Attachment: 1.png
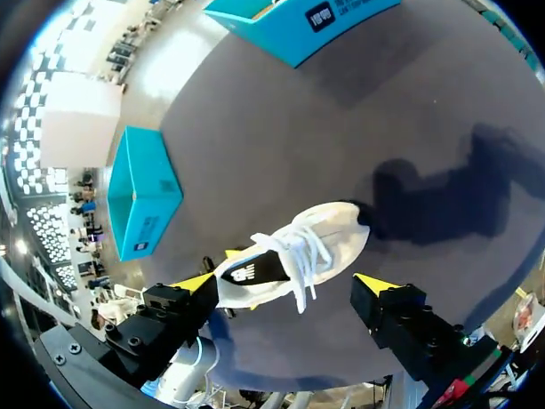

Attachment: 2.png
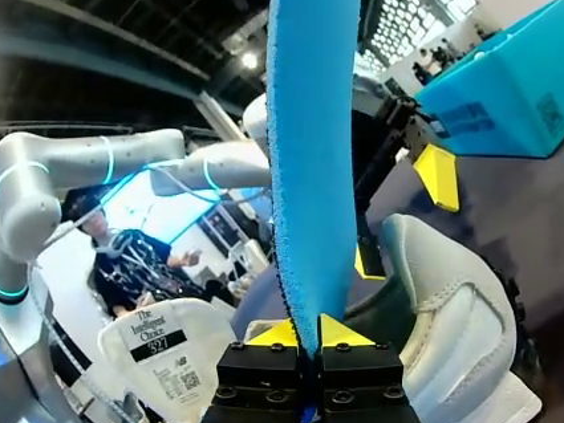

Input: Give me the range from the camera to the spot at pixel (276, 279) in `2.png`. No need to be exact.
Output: Looks like 71 cm.
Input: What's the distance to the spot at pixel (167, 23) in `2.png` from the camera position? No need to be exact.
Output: It's roughly 409 cm from the lens.
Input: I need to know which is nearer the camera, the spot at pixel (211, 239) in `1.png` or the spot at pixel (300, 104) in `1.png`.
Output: The nearer one is the spot at pixel (300, 104) in `1.png`.
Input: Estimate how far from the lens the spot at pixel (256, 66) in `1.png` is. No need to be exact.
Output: It's 34 cm away.
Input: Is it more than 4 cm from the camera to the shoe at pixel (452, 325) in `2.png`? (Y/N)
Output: Y
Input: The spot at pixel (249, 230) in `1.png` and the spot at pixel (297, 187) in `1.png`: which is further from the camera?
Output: It's the spot at pixel (249, 230) in `1.png`.
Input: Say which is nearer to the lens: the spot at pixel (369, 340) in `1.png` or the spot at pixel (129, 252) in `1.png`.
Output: It looks like the spot at pixel (369, 340) in `1.png` is nearer.
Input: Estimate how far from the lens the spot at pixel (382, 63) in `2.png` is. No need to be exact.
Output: 651 cm from the camera.
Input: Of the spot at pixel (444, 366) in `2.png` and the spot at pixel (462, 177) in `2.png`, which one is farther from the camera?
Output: The spot at pixel (462, 177) in `2.png` is further away.
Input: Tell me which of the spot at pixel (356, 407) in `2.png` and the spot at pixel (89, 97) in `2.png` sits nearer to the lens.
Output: That would be the spot at pixel (356, 407) in `2.png`.
